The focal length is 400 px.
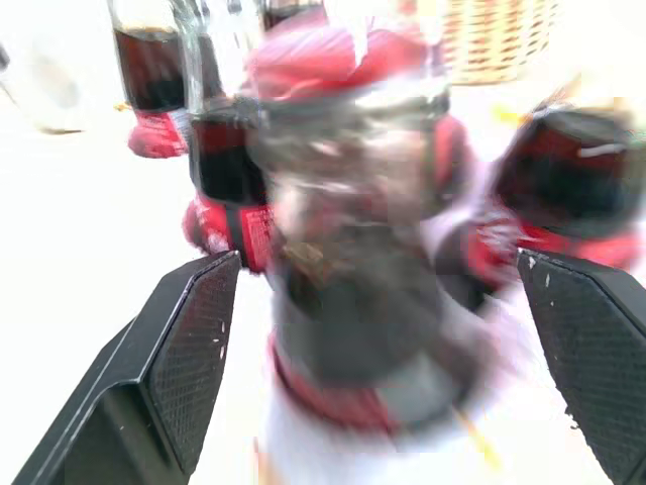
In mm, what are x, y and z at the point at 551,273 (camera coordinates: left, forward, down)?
(-51, 87, 7)

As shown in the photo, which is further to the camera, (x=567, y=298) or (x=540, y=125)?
(x=540, y=125)

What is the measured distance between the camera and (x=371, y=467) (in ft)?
0.315

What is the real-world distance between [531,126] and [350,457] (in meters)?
0.113

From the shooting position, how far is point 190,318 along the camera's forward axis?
70 millimetres

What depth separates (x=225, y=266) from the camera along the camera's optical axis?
91 mm

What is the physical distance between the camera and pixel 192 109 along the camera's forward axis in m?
0.130

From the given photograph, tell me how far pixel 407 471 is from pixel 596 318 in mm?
55

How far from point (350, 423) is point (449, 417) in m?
0.026

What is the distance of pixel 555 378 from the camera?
8.7cm

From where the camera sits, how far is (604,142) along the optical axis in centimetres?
11.4

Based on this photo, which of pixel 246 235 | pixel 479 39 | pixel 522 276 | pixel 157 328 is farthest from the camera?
pixel 479 39

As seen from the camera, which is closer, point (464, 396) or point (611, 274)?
point (611, 274)

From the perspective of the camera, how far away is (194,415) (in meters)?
0.070

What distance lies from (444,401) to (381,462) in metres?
0.023

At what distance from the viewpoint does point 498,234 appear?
143mm

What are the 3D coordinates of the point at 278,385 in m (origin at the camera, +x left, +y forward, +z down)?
(0.012, 0.112, 0.041)

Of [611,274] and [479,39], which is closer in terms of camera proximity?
[611,274]

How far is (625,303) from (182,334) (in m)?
0.074

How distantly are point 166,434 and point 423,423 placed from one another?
2.61 inches

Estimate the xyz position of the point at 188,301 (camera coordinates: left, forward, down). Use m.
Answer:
(0.023, 0.071, 0.011)

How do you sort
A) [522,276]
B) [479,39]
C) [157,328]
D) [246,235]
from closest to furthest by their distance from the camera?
[157,328] < [522,276] < [246,235] < [479,39]

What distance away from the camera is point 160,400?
6.0 centimetres
